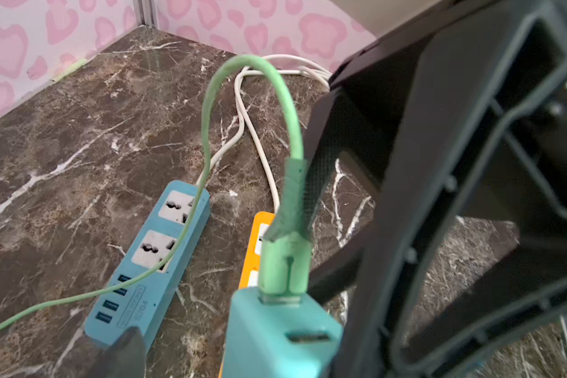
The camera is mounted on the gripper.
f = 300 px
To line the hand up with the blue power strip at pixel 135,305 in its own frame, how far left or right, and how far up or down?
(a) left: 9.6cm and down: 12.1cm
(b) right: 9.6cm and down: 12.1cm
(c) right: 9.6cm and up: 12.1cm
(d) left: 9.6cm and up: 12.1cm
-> (a) left: 9.6cm and down: 12.1cm
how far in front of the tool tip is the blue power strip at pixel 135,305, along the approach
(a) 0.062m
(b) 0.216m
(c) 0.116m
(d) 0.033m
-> (c) 0.116m
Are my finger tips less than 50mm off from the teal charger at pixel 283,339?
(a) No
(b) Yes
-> (b) Yes
